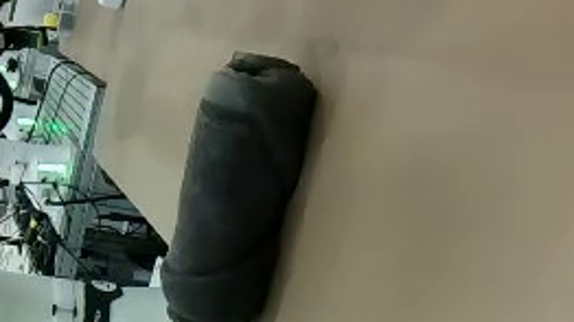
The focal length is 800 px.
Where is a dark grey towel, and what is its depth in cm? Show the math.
Position in the image: (259, 101)
Edge pixels: (182, 185), (285, 208)
Span in the image = sqrt((285 - 182)^2 + (208 - 185)^2) = 106 px
Actual span ≈ 7.5 cm
Distance from the camera = focal length * actual span / span in the image = 800 * 7.5 / 106 = 56.6 cm
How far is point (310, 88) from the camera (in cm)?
55.5
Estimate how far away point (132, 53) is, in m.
1.091
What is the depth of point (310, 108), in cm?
56.1
